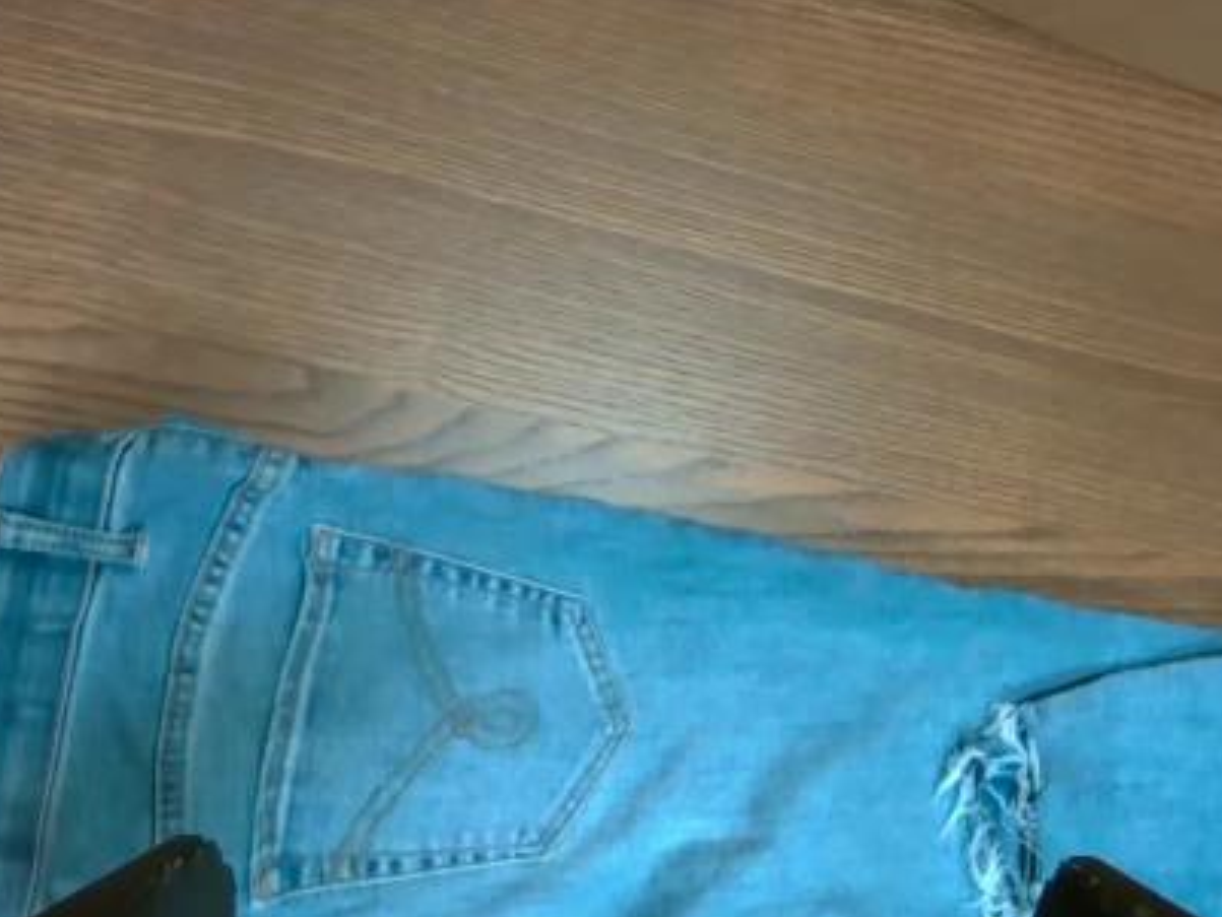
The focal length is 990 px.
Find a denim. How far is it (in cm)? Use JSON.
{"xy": [674, 766], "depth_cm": 44.9}
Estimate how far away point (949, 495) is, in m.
0.496
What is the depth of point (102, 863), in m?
0.375
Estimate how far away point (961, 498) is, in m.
0.498
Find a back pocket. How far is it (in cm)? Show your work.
Location: (449, 723)
Endpoints: (276, 709), (597, 782)
Apparent size = √((597 - 276)² + (782 - 709)²) = 329 px
Physical size ≈ 13.9 cm
Distance from the camera = focal length · physical size / apparent size = 990 · 13.9 / 329 = 41.8 cm
